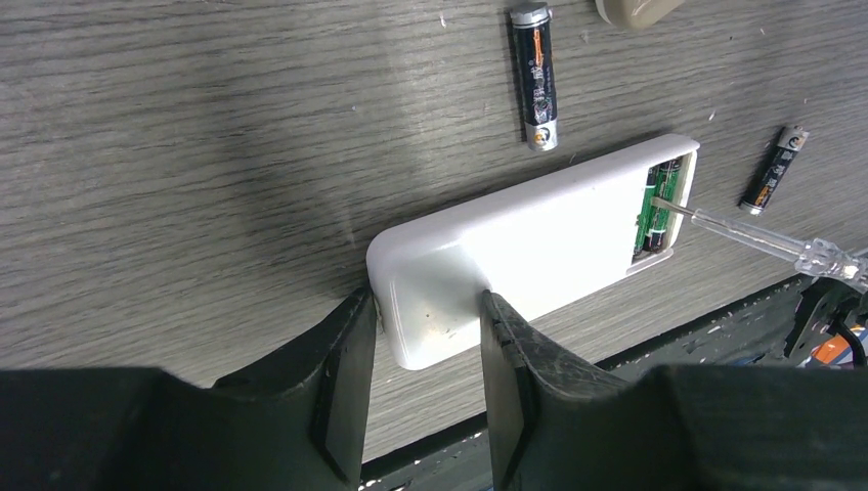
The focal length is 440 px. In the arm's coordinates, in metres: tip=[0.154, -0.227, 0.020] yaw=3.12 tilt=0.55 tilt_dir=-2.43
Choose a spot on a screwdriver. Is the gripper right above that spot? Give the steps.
Screwdriver: pixel (818, 258)
Going straight down, the gripper lands at: (424, 300)
Offset right in the picture ≈ 0.124 m
Offset up in the picture ≈ 0.014 m
Picture right, in the arm's axes = (cos(yaw), sin(yaw)) = (cos(3.12), sin(3.12)) = (-1.000, 0.022)
Picture up, in the arm's axes = (-sin(yaw), cos(yaw)) = (-0.022, -1.000)
Move = offset right * picture right + offset up * picture up = 0.124 * (-1.000, 0.022) + 0.014 * (-0.022, -1.000) = (-0.124, -0.011) m
Goal = tip + move = (0.154, -0.227) + (-0.124, -0.011) = (0.030, -0.238) m
Distance to move = sqrt((-0.124)^2 + (-0.011)^2) = 0.124 m
Lined up (within 0.02 m)? 0.124 >= 0.02, so no
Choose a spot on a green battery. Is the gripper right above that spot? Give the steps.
Green battery: pixel (667, 169)
Going straight down, the gripper lands at: (424, 300)
Offset right in the picture ≈ 0.097 m
Offset up in the picture ≈ 0.034 m
Picture right, in the arm's axes = (cos(yaw), sin(yaw)) = (cos(3.12), sin(3.12)) = (-1.000, 0.022)
Picture up, in the arm's axes = (-sin(yaw), cos(yaw)) = (-0.022, -1.000)
Move = offset right * picture right + offset up * picture up = 0.097 * (-1.000, 0.022) + 0.034 * (-0.022, -1.000) = (-0.098, -0.032) m
Goal = tip + move = (0.154, -0.227) + (-0.098, -0.032) = (0.056, -0.259) m
Distance to move = sqrt((-0.098)^2 + (-0.032)^2) = 0.103 m
Lined up (within 0.02 m)? 0.103 >= 0.02, so no
